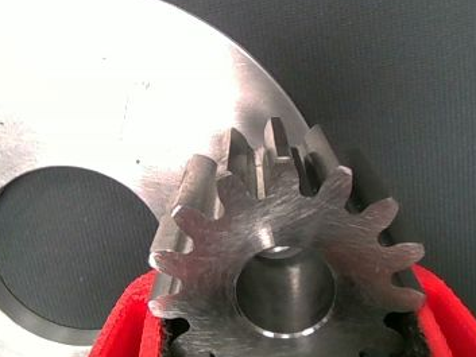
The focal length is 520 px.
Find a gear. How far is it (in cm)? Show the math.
Location: (282, 288)
Edge pixels: (184, 179), (362, 351)
Size in pixels = √((362 − 184)² + (351 − 179)²) = 248 px
Physical size ≈ 3.8 cm
Depth = focal length × physical size ÷ size in pixels = 520 × 3.8 ÷ 248 = 8.0 cm
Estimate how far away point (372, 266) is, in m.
0.075
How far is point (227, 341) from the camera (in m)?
0.079
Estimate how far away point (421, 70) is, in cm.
12.5
